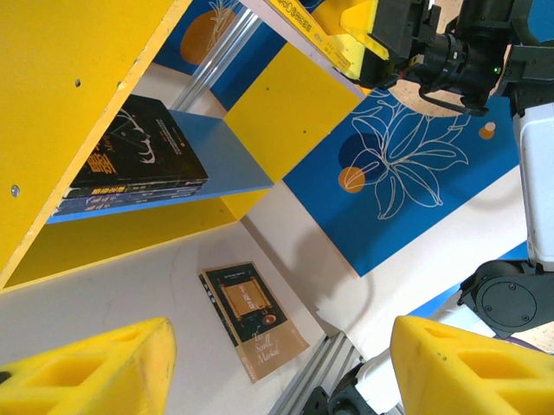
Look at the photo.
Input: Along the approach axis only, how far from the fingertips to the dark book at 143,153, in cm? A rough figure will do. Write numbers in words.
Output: thirty-three centimetres
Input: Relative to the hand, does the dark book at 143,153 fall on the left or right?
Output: left
